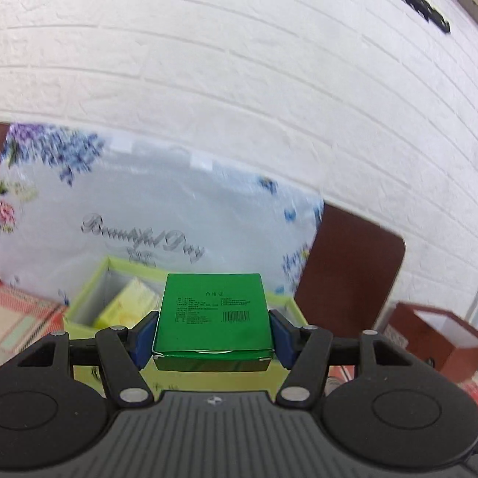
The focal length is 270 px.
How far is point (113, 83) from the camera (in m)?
0.311
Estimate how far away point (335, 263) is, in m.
0.404
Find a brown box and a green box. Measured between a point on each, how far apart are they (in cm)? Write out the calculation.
Brown box: at (439, 337), depth ~ 33.6 cm
Green box: at (214, 325), depth ~ 13.5 cm
Gap in the image plane ~ 41.2 cm
Depth gap = 33.6 - 13.5 = 20.1 cm
Straight-line distance = sqrt(gap in the image plane**2 + depth gap**2) = sqrt(41.2**2 + 20.1**2) = 45.8 cm
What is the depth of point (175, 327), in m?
0.133
